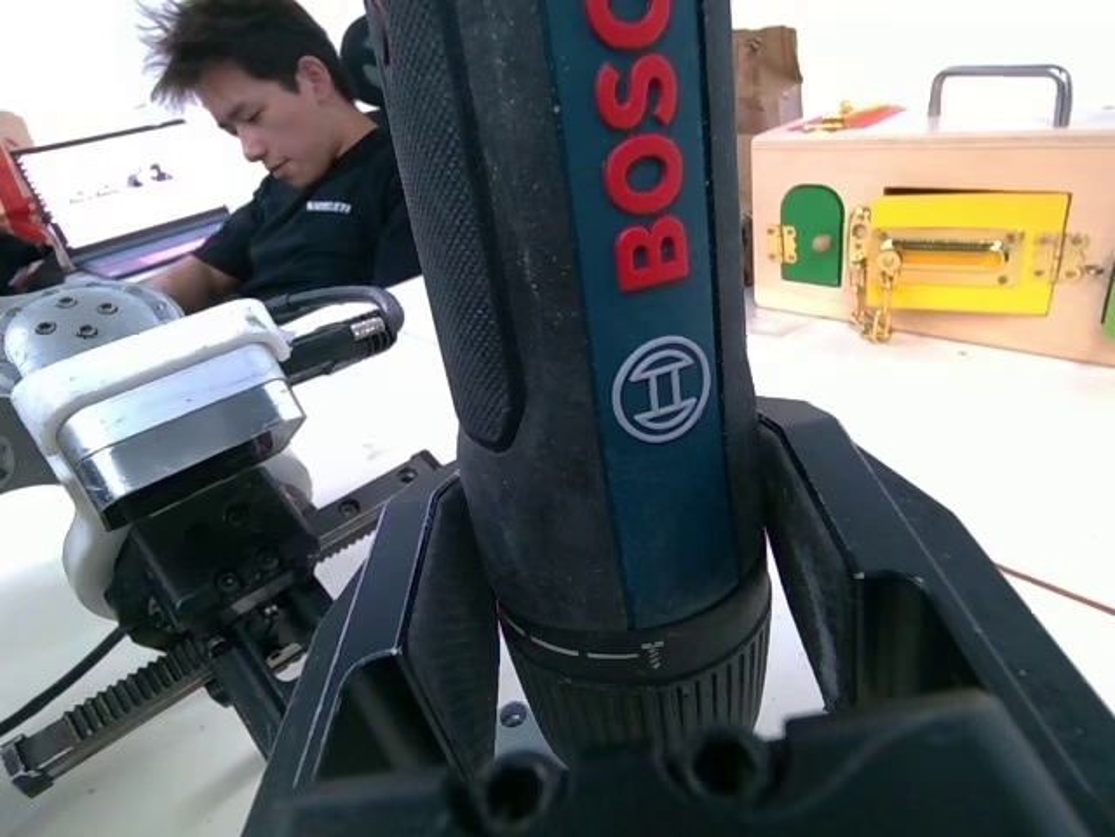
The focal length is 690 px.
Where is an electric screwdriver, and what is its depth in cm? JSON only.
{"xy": [563, 129], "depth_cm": 5.8}
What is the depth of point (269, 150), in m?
0.915
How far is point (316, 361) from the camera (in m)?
0.142
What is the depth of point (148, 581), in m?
0.150
